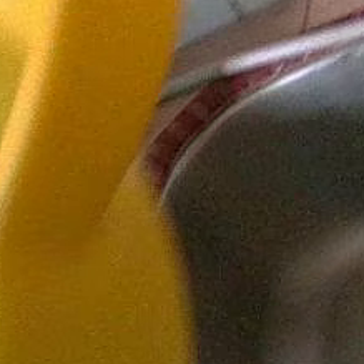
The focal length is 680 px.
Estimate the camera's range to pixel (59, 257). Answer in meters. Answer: The depth is 0.062 meters.
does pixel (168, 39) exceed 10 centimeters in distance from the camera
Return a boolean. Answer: false
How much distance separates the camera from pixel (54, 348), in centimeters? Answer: That's 6.2 centimeters.
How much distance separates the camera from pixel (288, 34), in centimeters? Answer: Roughly 41.4 centimeters from the viewpoint.
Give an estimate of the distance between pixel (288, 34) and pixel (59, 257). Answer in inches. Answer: Best guess: 14.7 inches.
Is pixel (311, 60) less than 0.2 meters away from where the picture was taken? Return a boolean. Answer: false
